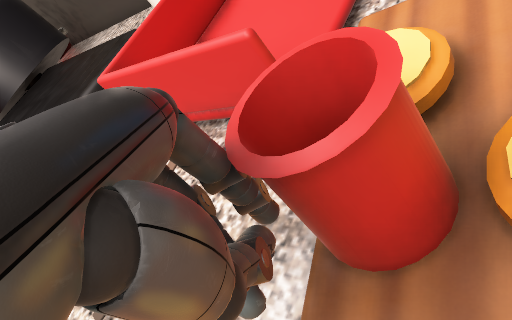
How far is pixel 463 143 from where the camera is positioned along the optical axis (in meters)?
0.22

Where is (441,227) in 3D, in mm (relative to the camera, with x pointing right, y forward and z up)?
(89, 187, -32)

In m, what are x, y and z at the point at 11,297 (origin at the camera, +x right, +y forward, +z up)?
(-0.038, 0.061, -0.021)

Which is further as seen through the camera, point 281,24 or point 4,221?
point 281,24

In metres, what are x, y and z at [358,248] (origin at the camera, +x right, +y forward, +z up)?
(0.049, 0.187, -0.042)

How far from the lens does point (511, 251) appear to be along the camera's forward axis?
0.562 ft

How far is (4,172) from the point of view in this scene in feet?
0.23

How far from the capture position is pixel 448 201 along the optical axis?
0.19 metres

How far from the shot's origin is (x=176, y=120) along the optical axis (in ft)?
0.46

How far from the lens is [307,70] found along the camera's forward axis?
19.9 cm

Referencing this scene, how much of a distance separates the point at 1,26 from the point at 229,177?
3.301 ft

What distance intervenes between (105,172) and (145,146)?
0.02m

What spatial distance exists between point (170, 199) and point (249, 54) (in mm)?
229

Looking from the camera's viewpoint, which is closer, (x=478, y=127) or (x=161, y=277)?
(x=161, y=277)

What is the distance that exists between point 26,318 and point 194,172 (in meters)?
0.11

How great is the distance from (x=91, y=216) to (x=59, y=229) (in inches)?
0.40

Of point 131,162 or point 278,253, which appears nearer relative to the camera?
point 131,162

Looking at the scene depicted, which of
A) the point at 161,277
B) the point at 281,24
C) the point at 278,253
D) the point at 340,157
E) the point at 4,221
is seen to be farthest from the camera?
the point at 281,24

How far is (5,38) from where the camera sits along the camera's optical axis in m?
0.93

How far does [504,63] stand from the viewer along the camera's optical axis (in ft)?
0.77

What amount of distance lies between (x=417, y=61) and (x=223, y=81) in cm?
17.1

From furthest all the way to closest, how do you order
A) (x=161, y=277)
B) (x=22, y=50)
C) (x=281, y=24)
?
(x=22, y=50) → (x=281, y=24) → (x=161, y=277)

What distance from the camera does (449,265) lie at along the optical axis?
0.599 feet
